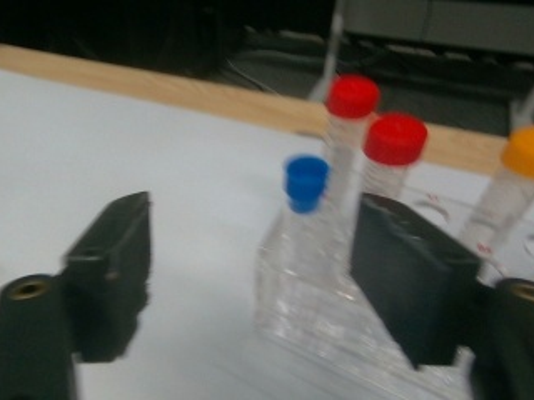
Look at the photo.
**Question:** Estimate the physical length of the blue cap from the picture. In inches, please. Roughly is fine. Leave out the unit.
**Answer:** 1

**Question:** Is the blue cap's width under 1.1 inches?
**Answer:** yes

